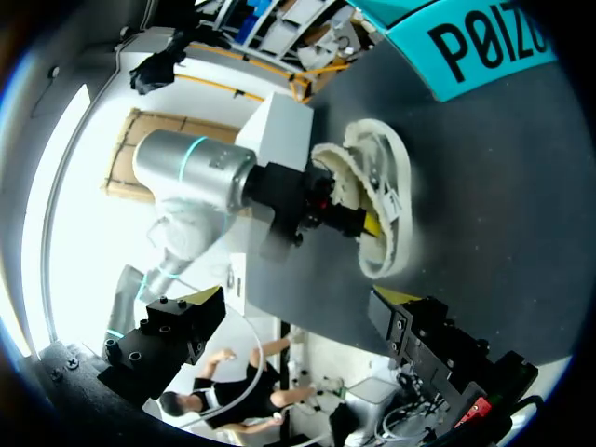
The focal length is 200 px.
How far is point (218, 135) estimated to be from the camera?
60.45 inches

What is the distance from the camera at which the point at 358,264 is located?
32.8cm

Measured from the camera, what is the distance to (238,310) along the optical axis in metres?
1.224

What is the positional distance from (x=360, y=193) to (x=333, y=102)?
0.331m

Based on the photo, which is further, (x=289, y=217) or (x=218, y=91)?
(x=218, y=91)

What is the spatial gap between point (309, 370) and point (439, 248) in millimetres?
1703

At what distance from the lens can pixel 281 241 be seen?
21.2cm

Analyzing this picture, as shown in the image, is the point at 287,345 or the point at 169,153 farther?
the point at 287,345

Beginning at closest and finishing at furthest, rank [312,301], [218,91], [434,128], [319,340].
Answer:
[434,128]
[312,301]
[319,340]
[218,91]

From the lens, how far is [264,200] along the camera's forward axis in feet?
0.733

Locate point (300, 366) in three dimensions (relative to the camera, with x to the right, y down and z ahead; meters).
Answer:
(0.025, 1.335, 1.459)

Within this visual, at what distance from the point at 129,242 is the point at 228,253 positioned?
0.863m

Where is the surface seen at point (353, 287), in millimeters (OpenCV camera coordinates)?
(99, 117, 327)

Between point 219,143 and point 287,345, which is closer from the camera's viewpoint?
point 219,143

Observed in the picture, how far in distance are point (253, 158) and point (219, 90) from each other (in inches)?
85.39

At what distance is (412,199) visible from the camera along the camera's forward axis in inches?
10.14

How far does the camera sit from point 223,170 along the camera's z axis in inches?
8.40

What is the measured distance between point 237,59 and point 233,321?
2766 millimetres

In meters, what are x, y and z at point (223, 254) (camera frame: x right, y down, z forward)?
(-0.609, 0.277, 1.542)

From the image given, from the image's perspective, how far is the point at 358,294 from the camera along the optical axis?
1.024 ft

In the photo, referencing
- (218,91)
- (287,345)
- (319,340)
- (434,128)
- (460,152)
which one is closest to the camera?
(460,152)

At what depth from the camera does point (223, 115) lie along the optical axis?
5.576ft

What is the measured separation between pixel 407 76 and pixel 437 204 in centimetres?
26.0
